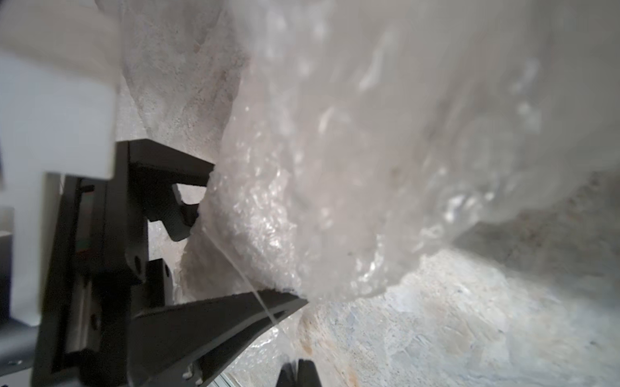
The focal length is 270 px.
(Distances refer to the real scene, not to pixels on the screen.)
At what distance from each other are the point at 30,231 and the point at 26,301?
1.35 inches

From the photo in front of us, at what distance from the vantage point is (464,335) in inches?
4.68

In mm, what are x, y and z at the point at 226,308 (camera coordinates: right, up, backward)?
(-34, -43, -103)

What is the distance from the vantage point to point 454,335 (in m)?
0.122

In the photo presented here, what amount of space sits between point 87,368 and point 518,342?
0.527ft

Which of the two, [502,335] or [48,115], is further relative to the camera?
[502,335]

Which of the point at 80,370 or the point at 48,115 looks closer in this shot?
the point at 48,115

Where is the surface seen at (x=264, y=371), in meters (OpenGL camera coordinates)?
(-0.045, -0.164, -0.248)

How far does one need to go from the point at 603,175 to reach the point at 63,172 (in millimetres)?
147

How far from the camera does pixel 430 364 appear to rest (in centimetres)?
13.2

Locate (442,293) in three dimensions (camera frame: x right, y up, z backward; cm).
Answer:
(6.0, -4.3, -12.1)

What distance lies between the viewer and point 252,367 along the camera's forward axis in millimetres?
260

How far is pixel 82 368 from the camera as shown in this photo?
8.1 cm

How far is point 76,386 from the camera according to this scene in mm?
77

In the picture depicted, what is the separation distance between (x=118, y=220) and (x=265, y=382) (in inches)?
8.76

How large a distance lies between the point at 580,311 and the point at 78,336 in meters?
0.174

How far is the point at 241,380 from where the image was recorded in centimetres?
28.8

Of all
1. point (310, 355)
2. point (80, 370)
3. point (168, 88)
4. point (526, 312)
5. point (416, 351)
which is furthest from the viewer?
point (168, 88)

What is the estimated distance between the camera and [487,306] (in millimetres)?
111

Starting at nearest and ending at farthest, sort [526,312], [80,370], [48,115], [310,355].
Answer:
[48,115], [80,370], [526,312], [310,355]

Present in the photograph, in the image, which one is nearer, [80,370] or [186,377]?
[80,370]

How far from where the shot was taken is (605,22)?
0.081 m
